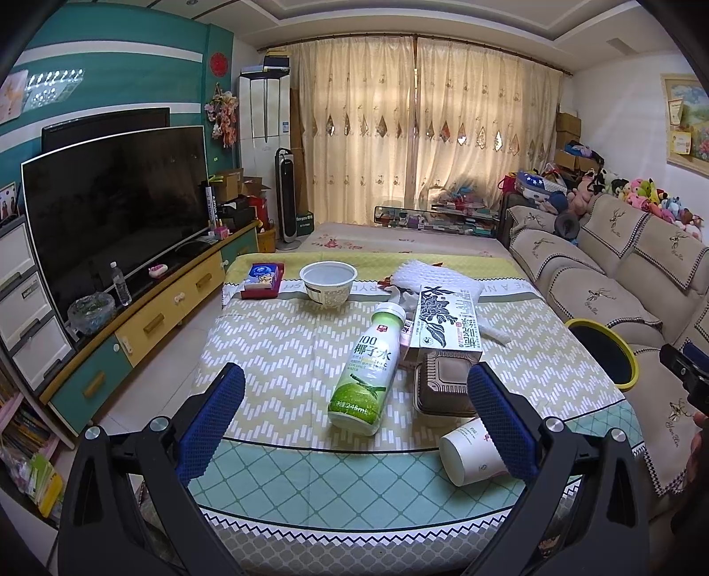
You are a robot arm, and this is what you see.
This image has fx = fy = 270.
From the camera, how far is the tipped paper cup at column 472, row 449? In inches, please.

7.1 in

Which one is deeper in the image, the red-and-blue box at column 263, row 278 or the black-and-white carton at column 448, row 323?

the red-and-blue box

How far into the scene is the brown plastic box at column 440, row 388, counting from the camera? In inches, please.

8.5 in

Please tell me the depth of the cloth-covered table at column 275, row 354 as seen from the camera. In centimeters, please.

34.4 cm

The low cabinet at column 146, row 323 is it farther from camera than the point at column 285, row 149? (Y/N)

N

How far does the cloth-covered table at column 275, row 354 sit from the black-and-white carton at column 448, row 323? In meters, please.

0.221 m

